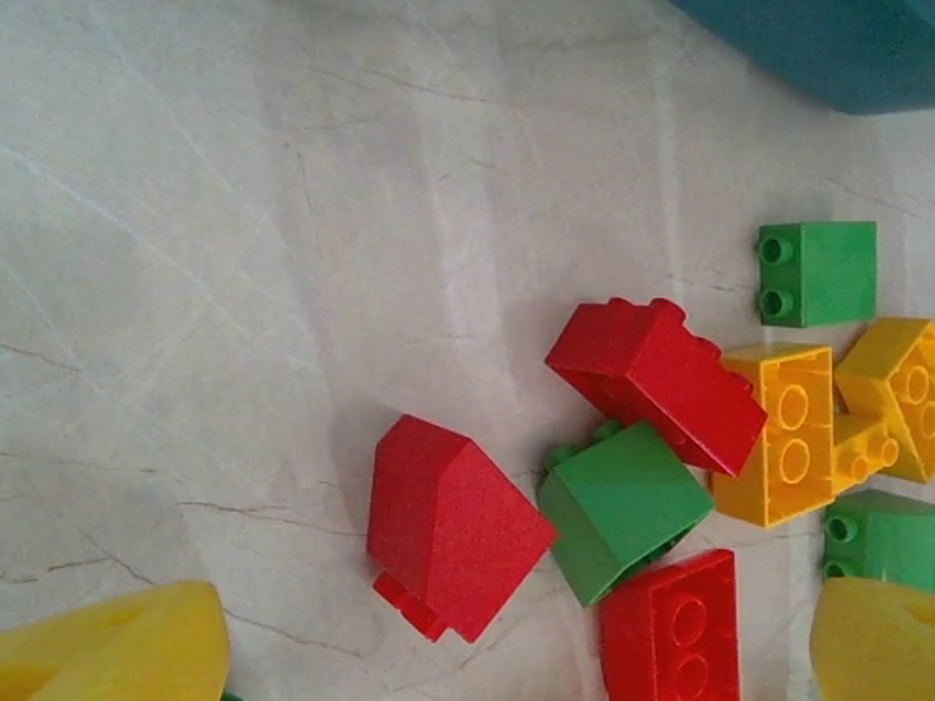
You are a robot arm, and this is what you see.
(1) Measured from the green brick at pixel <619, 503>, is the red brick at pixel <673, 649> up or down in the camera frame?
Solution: down
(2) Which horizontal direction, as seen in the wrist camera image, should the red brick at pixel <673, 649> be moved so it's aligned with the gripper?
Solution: left
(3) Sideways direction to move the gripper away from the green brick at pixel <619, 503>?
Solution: left
